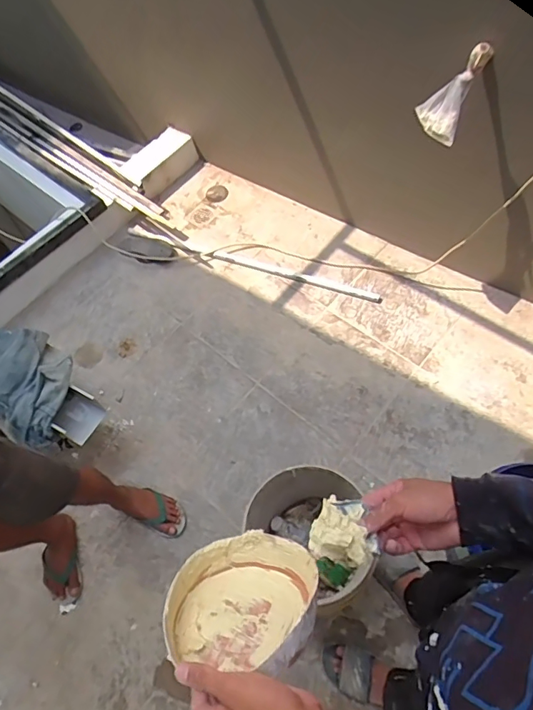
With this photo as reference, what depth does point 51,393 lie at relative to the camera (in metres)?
1.39

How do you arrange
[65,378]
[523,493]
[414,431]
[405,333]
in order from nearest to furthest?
[523,493]
[65,378]
[414,431]
[405,333]

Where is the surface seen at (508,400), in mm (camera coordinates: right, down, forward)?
(822, 154, 1614)

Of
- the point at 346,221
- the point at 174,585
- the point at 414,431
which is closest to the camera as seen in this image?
the point at 174,585

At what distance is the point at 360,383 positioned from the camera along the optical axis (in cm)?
168.9

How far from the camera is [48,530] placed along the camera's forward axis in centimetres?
147.1

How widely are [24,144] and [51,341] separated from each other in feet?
3.49

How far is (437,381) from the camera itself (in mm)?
1665

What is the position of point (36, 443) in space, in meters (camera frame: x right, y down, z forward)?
(-0.673, 0.260, 1.390)

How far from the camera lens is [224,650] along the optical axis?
0.52m

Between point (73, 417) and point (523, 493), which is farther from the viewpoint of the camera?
point (73, 417)

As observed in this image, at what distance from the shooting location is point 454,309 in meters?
1.82

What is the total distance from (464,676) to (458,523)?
0.484 feet

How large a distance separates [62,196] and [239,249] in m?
0.85

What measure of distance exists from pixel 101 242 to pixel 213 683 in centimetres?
190.5

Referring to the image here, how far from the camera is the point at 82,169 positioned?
7.121 ft

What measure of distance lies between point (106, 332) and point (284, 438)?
83.4 centimetres

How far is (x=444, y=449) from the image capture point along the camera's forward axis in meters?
1.55

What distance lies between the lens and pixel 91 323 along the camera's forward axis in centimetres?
187.3

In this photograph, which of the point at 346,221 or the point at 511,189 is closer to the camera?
the point at 511,189

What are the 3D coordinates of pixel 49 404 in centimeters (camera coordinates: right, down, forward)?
(-62.9, 14.4, 137.7)

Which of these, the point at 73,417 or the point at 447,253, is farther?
the point at 447,253

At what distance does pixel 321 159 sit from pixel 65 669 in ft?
6.12
